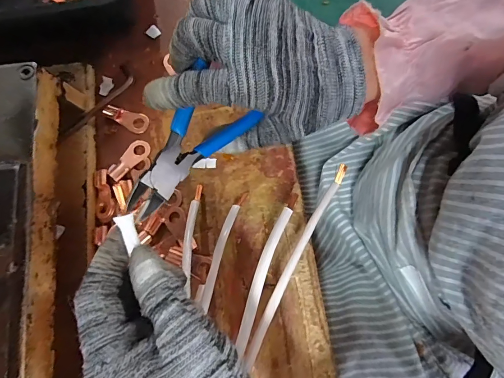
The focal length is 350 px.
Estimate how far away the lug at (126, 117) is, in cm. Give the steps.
Opposite edges: (102, 111), (148, 126)
Actual span ≈ 4.6 cm
Apparent span = sqrt((148 - 102)^2 + (126 - 111)^2) = 48 px
Depth = focal length * actual span / apparent span = 350 * 4.6 / 48 = 33.5 cm
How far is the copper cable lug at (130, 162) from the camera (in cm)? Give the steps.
Opposite edges: (147, 142), (114, 180)
Actual span ≈ 4.6 cm
Apparent span = sqrt((147 - 114)^2 + (180 - 142)^2) = 50 px
Depth = focal length * actual span / apparent span = 350 * 4.6 / 50 = 32.2 cm
